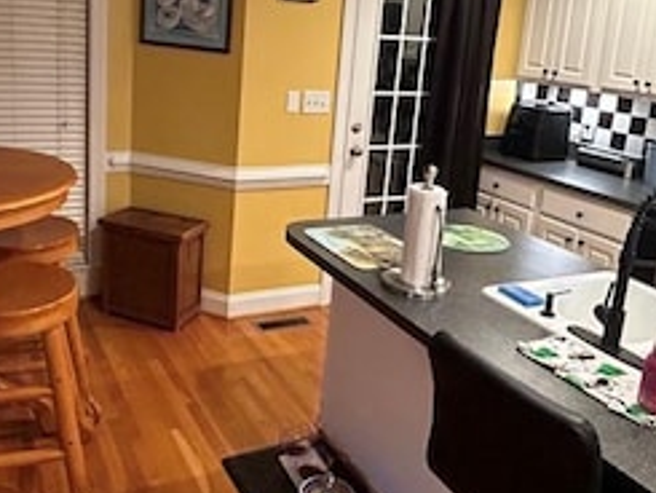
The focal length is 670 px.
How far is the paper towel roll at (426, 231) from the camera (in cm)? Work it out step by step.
Edge pixels: (427, 182), (416, 294)
Actual span ~ 29.8 cm
Apparent span = sqrt((427 - 416)**2 + (294 - 182)**2) = 113 px
Distance from the camera = focal length * actual span / apparent span = 670 * 29.8 / 113 = 176.7 cm
